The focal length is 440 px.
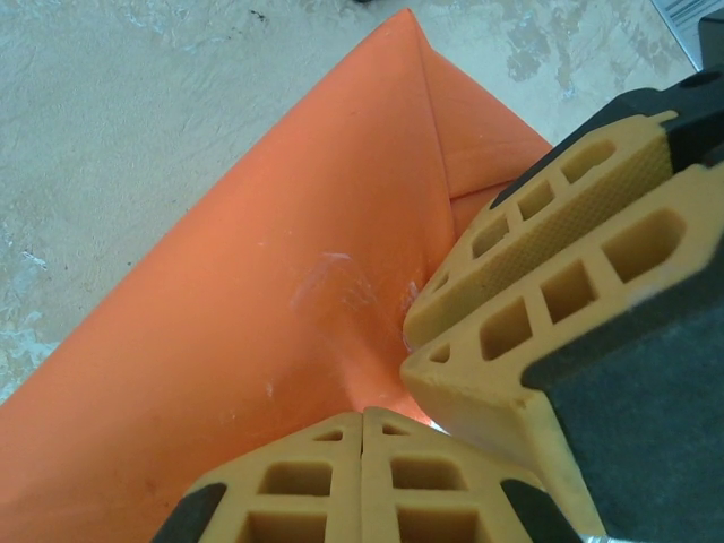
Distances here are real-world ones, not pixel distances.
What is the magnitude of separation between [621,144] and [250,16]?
24.7cm

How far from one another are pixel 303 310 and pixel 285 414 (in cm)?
2.1

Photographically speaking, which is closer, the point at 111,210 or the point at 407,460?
the point at 407,460

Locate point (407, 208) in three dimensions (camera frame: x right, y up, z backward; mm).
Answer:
(12, 14, -104)

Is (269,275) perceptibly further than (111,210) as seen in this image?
No

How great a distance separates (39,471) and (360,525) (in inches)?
2.13

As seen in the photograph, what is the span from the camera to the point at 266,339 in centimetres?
8.6

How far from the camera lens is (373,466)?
6.7 cm

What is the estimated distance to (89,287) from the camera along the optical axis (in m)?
0.21

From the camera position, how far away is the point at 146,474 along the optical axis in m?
0.07

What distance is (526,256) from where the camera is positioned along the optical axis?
8.7 cm

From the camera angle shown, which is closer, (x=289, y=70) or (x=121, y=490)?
(x=121, y=490)

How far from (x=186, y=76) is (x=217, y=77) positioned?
1.7 centimetres

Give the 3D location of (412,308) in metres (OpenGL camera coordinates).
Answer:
(0.012, -0.009, -0.100)

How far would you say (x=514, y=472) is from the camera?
65 mm

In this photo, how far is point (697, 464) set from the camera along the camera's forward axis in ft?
0.19

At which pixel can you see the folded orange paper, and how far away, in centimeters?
(226, 339), 8.3 centimeters

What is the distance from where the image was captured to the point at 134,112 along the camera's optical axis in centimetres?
22.7
